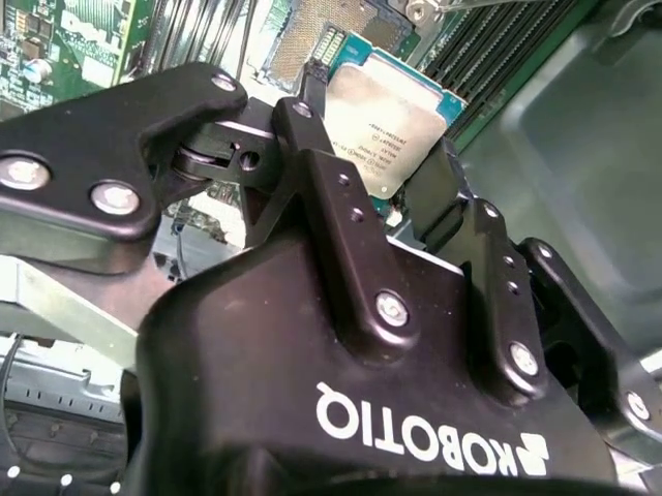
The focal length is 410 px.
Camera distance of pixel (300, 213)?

About 3.3 in from the camera.

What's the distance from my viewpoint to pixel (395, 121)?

Depth: 5.1 in.

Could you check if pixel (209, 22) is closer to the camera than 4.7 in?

no

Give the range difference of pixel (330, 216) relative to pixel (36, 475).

My estimate is -7.3 in.

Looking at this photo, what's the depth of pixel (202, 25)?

The camera is 7.2 in from pixel (202, 25).

